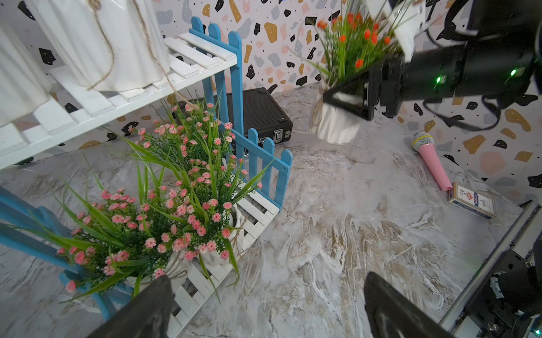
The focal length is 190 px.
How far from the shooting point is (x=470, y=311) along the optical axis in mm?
334

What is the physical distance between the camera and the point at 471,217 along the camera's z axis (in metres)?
0.466

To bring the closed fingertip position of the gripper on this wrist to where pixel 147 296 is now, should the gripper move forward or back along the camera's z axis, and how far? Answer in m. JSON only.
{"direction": "back", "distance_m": 0.022}

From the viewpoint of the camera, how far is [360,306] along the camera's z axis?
0.334m

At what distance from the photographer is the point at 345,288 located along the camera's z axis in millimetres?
348

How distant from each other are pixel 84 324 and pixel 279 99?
28.20 inches

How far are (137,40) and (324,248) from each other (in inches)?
16.08

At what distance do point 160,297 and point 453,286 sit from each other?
52.0 centimetres

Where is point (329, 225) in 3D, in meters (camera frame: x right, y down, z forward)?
(0.136, 0.106, 0.420)

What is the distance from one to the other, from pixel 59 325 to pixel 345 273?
47.4cm

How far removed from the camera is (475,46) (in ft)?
0.664

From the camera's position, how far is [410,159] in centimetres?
57.4

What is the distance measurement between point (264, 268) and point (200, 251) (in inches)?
7.19

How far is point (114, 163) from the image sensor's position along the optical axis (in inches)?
18.55

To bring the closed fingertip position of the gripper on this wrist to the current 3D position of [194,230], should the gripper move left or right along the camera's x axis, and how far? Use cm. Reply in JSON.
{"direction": "left", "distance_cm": 8.6}

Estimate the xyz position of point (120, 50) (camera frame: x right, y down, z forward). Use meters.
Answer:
(-0.125, -0.099, 0.161)

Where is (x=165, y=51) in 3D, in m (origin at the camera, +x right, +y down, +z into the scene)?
(-0.110, -0.125, 0.204)

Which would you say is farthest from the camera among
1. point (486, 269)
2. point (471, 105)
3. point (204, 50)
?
point (471, 105)

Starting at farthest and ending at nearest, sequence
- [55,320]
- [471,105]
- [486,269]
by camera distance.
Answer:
[471,105] > [486,269] > [55,320]

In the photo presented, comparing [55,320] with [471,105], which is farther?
[471,105]

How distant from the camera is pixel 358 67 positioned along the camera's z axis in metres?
0.256

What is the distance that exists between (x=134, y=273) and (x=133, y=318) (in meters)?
0.206

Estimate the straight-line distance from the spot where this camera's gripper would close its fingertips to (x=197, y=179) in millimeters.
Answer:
186

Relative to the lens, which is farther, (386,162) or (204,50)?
(386,162)

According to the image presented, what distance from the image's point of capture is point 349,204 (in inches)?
18.12

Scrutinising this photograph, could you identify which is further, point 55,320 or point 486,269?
point 486,269

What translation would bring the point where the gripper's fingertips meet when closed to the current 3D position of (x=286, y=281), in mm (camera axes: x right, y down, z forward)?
(34, 132, 252)
